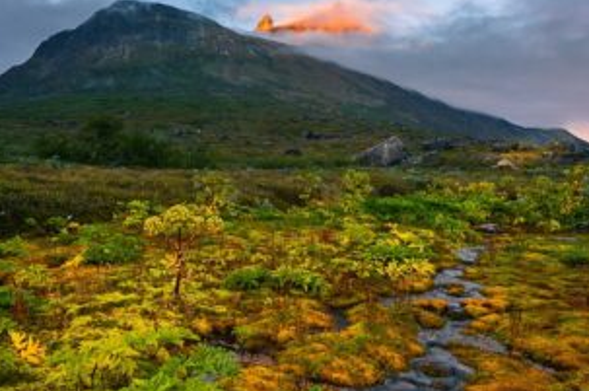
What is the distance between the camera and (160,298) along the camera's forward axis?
1096 cm

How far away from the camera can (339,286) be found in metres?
12.9

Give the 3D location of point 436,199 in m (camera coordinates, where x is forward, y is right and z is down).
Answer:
(29.20, 7.43, 0.34)

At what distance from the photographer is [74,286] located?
454 inches

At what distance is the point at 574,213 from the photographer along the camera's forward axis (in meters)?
26.8

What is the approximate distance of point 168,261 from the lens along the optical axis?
1187cm

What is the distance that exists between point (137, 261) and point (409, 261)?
7096mm

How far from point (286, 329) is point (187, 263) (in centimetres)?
506

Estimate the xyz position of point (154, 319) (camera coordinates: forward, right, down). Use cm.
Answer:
(962, -257, 229)

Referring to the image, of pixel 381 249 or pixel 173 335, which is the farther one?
pixel 381 249

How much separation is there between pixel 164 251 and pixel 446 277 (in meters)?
8.13

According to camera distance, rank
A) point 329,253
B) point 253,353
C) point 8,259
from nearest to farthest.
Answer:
point 253,353 < point 8,259 < point 329,253

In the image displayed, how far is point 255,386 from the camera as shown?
7.29 metres

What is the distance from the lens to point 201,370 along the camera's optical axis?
21.3ft

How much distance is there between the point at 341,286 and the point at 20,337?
25.9 ft

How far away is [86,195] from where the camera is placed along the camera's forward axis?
22.2 meters

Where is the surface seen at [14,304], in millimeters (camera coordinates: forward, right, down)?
(9825, -5278, 2062)

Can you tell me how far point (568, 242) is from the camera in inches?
854

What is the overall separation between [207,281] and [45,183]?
1486 cm

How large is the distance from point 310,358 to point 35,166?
102ft

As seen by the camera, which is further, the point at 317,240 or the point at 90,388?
the point at 317,240

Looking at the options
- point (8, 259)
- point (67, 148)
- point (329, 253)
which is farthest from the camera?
point (67, 148)

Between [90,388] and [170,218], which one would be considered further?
[170,218]
